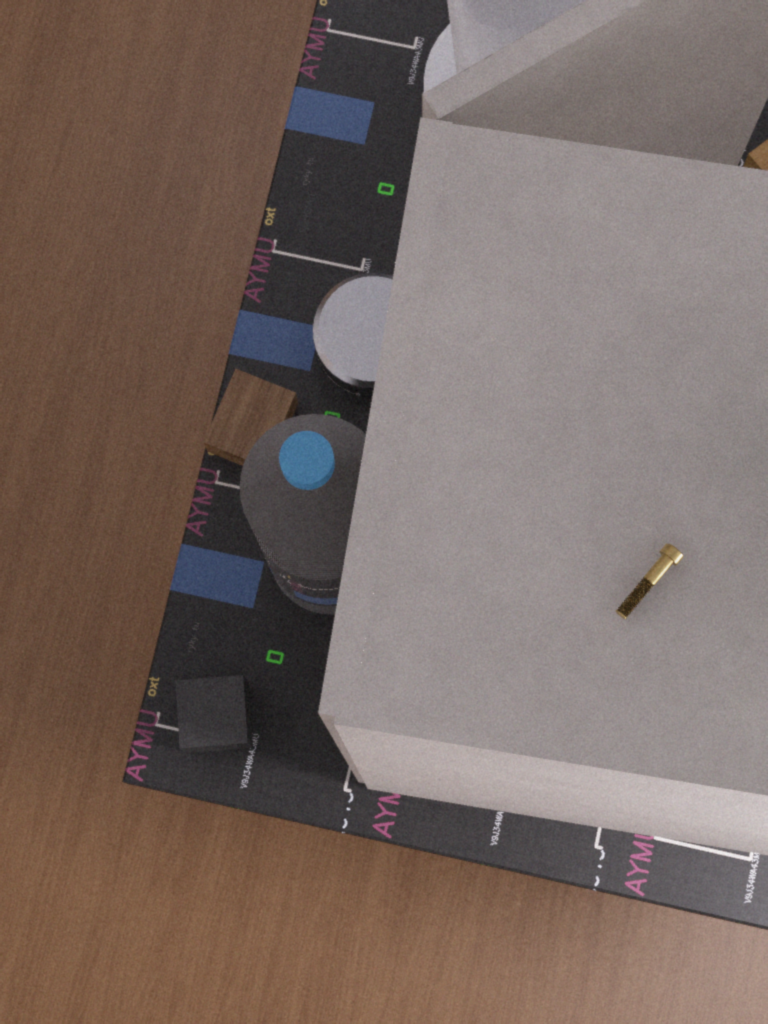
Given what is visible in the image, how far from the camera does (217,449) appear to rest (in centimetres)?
135.9

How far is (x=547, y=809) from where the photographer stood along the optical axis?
1.206 metres

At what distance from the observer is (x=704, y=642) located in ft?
2.647

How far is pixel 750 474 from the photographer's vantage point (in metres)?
0.820

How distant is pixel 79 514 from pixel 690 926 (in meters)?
0.785

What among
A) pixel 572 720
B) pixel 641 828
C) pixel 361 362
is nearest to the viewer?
pixel 572 720

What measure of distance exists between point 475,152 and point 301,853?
129.3 centimetres

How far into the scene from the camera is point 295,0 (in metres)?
2.212

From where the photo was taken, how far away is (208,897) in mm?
2021

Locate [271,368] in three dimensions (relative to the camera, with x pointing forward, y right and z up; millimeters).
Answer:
(1394, -81, 104)

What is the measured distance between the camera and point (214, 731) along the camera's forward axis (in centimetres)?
129.9

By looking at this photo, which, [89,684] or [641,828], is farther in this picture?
[89,684]

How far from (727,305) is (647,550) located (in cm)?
11.4

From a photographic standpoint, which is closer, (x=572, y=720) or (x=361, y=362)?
(x=572, y=720)

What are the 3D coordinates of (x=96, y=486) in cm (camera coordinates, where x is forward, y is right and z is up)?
(210.8, -31.4, 2.8)

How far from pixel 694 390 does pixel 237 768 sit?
0.609m

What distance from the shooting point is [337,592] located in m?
1.262

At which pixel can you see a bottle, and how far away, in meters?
(304, 503), 1.091 meters
